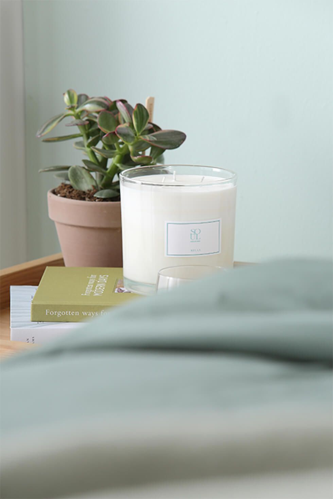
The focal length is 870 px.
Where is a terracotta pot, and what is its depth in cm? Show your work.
Location: (87, 231)
Opposite edges: (48, 191), (121, 266)
Size in the image = √((121 - 48)² + (266 - 191)²) = 105 px
True size ≈ 11.8 cm
Depth = focal length × true size / size in the image = 870 × 11.8 / 105 = 97.8 cm
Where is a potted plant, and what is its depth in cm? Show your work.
Location: (99, 173)
Opposite edges: (77, 266), (119, 99)
Size in the image = √((119 - 77)² + (266 - 99)²) = 172 px
True size ≈ 19.3 cm
Depth = focal length × true size / size in the image = 870 × 19.3 / 172 = 97.6 cm
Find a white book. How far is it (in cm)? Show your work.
Location: (25, 322)
Opposite edges: (10, 301), (55, 338)
Size in the image = √((55 - 10)² + (338 - 301)²) = 58 px
True size ≈ 5.5 cm
Depth = focal length × true size / size in the image = 870 × 5.5 / 58 = 82.5 cm
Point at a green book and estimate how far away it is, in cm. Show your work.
Location: (77, 294)
Opposite edges: (32, 302), (138, 295)
Size in the image = √((138 - 32)² + (302 - 295)²) = 106 px
True size ≈ 10.4 cm
Depth = focal length × true size / size in the image = 870 × 10.4 / 106 = 85.4 cm
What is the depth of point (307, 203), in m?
1.247
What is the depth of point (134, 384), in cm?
41.5
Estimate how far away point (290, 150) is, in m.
1.240
